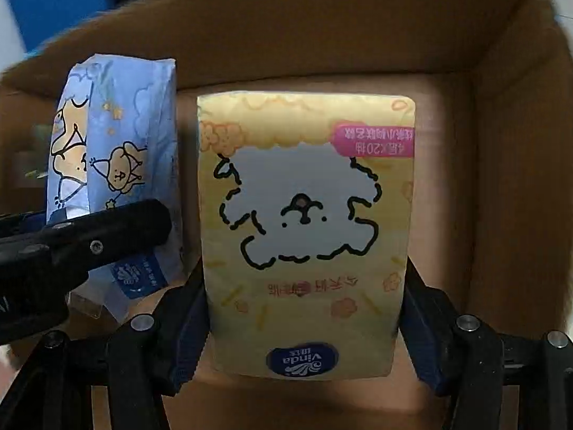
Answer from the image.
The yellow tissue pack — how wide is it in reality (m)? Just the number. 0.059
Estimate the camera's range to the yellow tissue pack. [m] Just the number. 0.087
